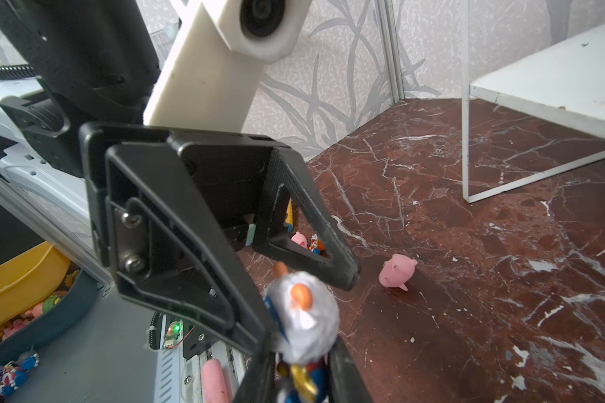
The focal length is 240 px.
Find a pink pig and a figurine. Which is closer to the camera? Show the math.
Pink pig: at (396, 273), depth: about 28.3 cm
Figurine: at (301, 303), depth: about 7.5 cm
Comparison: 7.5 < 28.3
Closer to the camera: figurine
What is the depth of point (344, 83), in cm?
73.9
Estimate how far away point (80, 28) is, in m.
0.117
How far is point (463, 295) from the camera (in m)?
0.264
